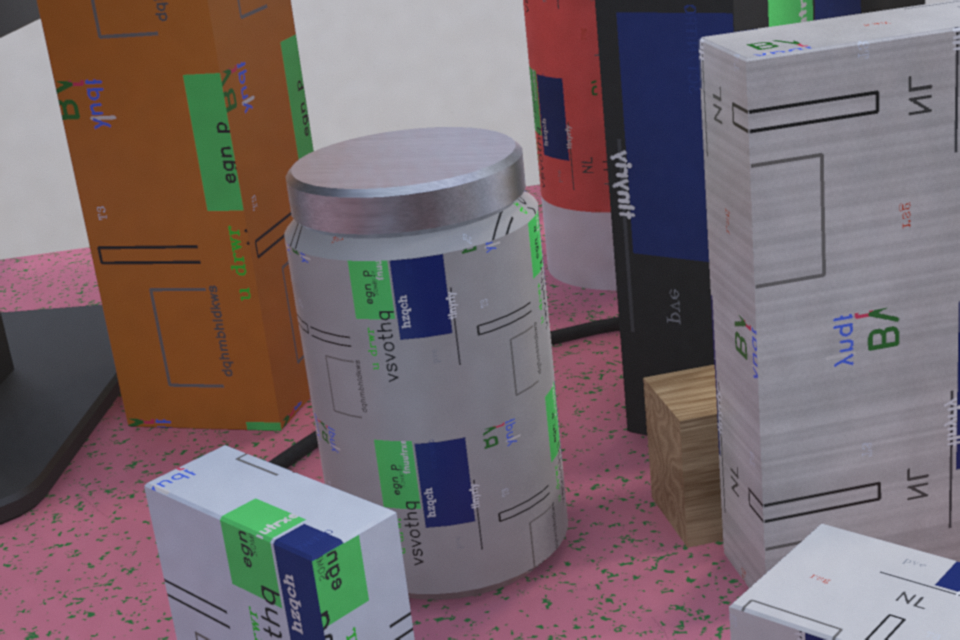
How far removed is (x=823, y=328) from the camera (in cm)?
39.9

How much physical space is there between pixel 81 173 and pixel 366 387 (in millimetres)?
203

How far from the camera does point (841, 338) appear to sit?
402 millimetres

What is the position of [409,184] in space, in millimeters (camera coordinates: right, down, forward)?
(-20, -39, 406)

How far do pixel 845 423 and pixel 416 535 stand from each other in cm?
13.4

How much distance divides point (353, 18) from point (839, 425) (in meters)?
2.895

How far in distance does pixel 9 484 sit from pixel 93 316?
7.21 inches

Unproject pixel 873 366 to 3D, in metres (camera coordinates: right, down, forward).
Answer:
(0.112, 0.013, 0.407)

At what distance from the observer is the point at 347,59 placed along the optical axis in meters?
3.212

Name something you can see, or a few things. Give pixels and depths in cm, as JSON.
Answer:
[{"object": "jar", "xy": [432, 348], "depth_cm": 41.8}]

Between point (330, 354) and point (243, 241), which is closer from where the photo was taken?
point (330, 354)

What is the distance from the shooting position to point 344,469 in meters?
0.445

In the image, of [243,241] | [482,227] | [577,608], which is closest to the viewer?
[482,227]

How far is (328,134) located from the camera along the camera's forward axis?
3238 mm

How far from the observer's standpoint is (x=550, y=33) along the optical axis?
66.8 cm

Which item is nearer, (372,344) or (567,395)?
(372,344)

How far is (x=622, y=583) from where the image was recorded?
0.453 meters

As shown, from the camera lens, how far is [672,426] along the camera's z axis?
462 mm
